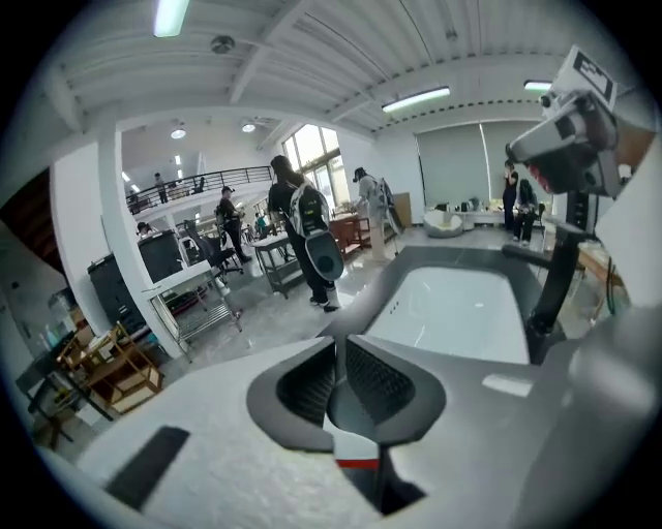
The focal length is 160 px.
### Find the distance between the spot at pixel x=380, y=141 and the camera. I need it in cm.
I'd estimate 367.2 centimetres.

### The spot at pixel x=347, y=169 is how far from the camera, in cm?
The depth is 460.7 centimetres.

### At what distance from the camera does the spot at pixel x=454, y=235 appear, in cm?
I'd estimate 281.1 centimetres.

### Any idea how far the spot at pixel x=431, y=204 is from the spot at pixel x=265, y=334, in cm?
482.6 centimetres or so.

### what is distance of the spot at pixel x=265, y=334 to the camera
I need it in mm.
Around 1426 millimetres.

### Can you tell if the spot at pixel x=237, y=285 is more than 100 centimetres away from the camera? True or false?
true

